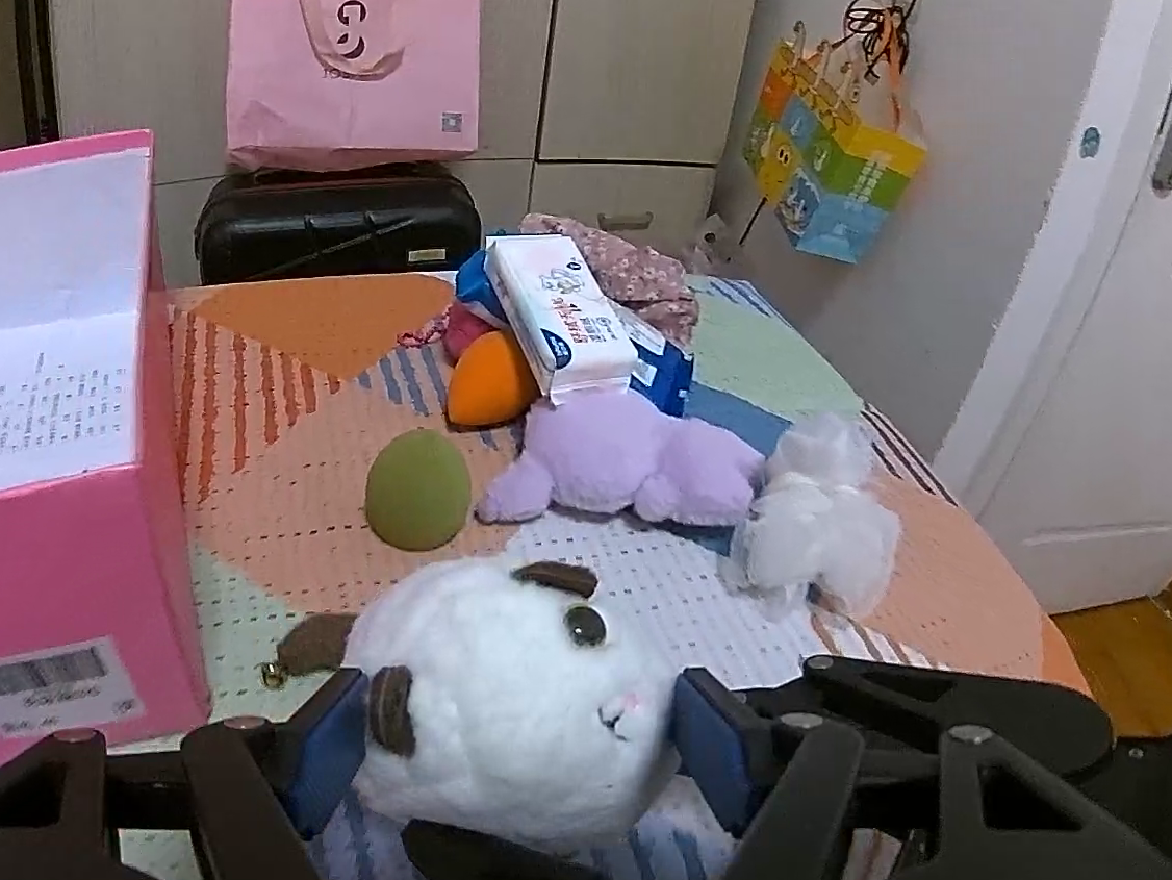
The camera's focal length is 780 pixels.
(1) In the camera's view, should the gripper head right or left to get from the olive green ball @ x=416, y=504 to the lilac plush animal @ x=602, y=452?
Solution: right
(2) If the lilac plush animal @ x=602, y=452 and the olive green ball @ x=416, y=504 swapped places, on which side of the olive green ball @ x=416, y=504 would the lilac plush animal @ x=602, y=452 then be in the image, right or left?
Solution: left
